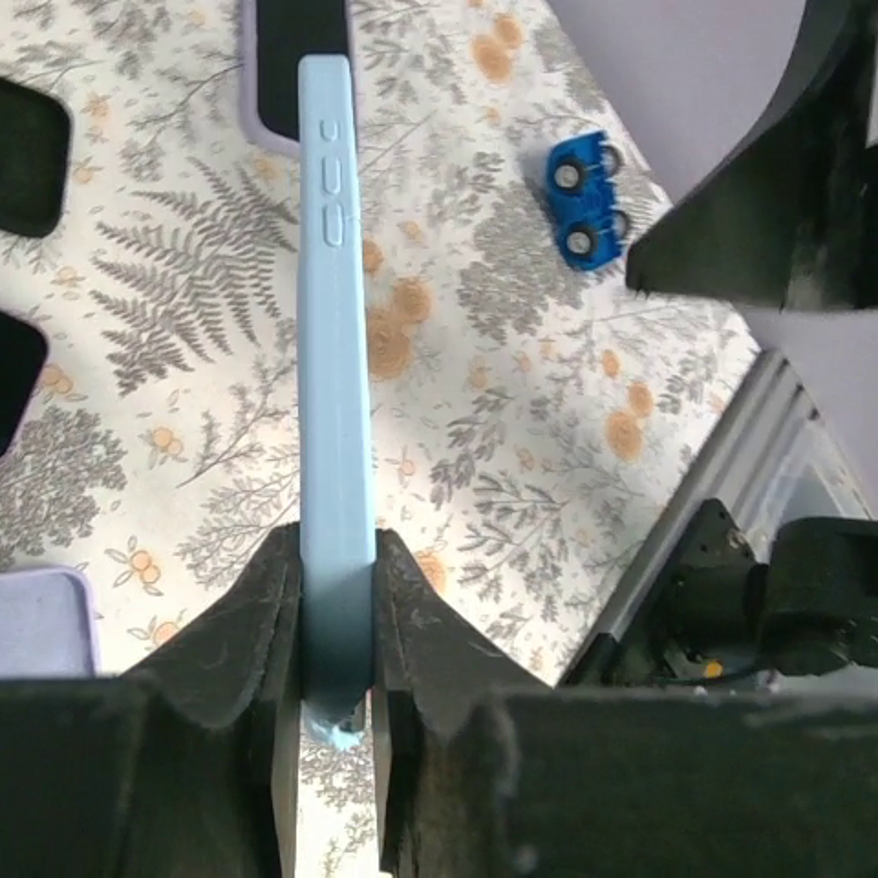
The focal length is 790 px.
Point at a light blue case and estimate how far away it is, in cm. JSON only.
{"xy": [330, 306], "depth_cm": 14.6}
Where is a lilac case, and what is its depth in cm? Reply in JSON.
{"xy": [2, 626], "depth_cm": 32.5}
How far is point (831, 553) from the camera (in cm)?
46.0
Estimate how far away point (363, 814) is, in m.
0.400
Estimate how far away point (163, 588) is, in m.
0.370
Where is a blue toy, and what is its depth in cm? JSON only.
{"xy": [584, 160], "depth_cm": 57.2}
